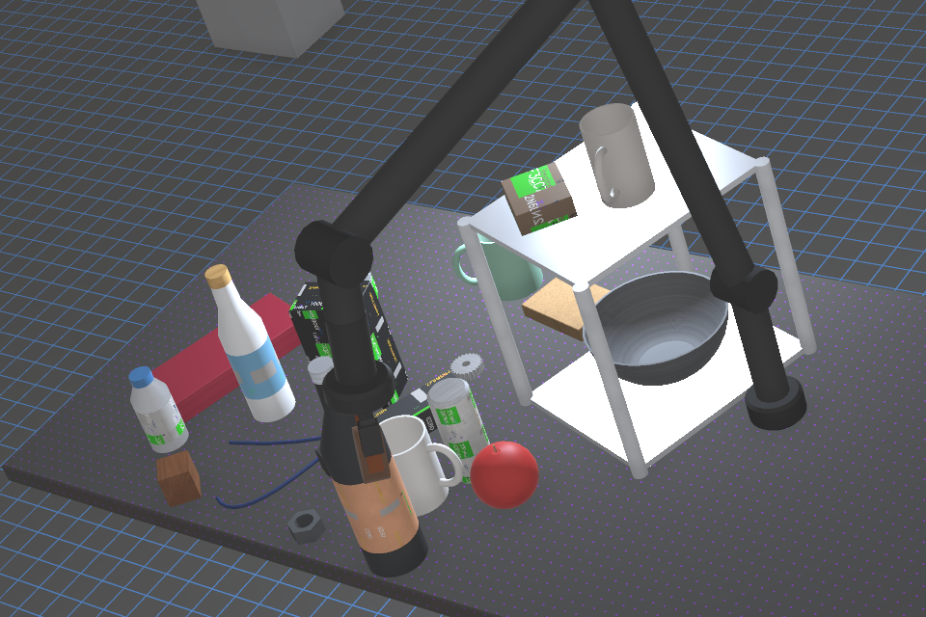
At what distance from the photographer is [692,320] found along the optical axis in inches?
120.68

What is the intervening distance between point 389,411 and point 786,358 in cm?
50.7

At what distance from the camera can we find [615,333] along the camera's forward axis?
3070 mm

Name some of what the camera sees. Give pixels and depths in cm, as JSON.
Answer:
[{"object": "mug", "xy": [617, 155], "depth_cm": 279.2}]

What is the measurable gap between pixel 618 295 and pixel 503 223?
0.841 ft

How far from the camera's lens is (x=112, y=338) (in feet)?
16.195

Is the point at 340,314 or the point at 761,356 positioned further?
the point at 761,356

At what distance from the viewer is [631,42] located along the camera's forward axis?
8.339 ft

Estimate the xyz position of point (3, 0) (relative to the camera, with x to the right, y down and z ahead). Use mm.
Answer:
(-1210, -811, 6368)

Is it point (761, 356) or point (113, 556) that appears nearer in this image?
point (761, 356)

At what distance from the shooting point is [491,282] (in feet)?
9.702

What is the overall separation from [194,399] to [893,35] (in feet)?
7.454

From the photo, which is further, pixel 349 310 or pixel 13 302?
pixel 13 302

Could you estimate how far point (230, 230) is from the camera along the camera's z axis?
513.8 cm

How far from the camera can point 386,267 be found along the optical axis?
340.6cm

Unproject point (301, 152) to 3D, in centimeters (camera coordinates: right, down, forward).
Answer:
(-35.5, -34.2, 531.1)

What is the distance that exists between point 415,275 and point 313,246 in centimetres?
102.2

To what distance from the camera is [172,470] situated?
309.2 cm
